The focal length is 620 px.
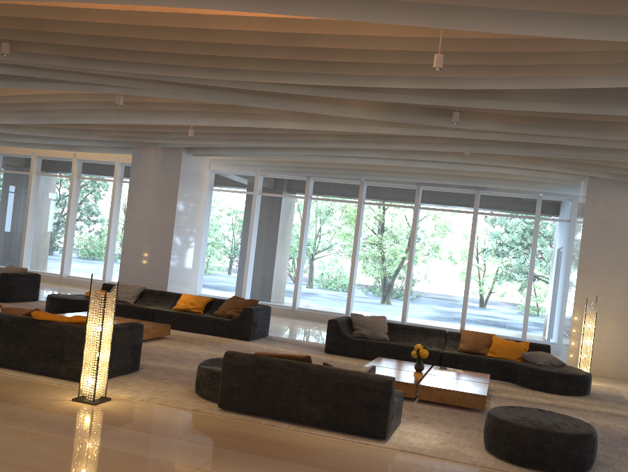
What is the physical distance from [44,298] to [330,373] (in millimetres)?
10051

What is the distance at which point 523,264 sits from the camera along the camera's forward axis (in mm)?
13955

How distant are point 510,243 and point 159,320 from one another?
799 centimetres

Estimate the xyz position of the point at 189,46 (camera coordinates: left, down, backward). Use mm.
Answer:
(1376, -2101, -7026)

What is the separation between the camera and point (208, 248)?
53.8 ft

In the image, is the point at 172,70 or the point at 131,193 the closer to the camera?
the point at 172,70

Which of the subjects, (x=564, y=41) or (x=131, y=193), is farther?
(x=131, y=193)

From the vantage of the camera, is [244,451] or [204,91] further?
[204,91]

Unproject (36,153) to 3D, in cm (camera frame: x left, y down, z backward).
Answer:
(783, -230, -1793)

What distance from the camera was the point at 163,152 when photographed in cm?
1390

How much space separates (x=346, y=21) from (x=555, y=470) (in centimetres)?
461

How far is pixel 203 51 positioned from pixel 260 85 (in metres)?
0.85

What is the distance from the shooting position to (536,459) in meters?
5.02

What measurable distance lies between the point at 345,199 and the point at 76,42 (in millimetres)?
8901

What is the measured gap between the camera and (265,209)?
15968mm

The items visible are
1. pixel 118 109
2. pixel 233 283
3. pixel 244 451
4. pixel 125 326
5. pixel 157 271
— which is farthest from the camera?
pixel 233 283

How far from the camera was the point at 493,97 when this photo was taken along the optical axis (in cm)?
702

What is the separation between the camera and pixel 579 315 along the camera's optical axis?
11.1 metres

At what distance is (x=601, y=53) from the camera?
5.70m

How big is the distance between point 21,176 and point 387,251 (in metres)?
11.0

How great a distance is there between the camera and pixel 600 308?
10985mm

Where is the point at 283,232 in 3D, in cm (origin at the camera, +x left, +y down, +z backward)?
(78, -8, -1578)

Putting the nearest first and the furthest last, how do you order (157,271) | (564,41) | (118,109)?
1. (564,41)
2. (118,109)
3. (157,271)
